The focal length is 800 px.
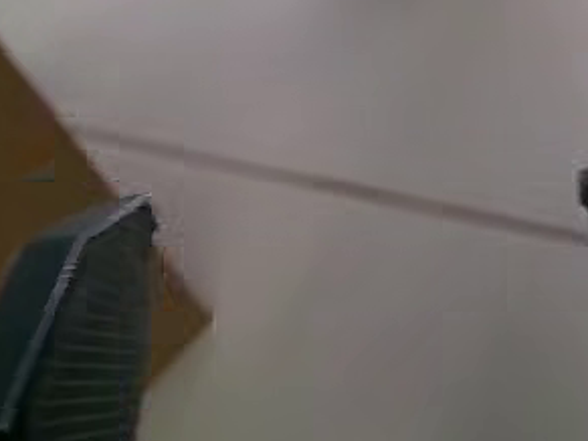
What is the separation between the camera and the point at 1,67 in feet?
0.584

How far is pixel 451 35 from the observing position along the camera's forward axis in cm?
32.3

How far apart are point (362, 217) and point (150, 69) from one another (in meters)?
0.143

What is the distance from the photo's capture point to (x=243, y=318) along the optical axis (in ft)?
0.858

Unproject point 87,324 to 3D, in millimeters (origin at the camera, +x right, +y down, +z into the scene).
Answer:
(-20, 10, 78)

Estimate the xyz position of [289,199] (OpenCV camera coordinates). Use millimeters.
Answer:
(-1, -8, 288)

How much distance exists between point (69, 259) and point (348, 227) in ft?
0.654

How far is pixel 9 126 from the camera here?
0.604 ft

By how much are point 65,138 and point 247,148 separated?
4.74 inches

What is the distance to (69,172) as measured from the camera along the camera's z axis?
7.92 inches

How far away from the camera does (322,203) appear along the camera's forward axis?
0.283 metres

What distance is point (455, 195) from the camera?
268 mm

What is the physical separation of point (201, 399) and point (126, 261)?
0.160 metres

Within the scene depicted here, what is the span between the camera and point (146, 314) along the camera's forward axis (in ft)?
0.333

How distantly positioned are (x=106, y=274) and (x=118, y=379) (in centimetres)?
1.1

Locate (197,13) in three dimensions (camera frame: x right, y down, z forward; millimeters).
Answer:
(-47, -101, 382)

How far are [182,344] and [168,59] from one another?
156 millimetres

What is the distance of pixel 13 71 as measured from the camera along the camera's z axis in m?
0.181
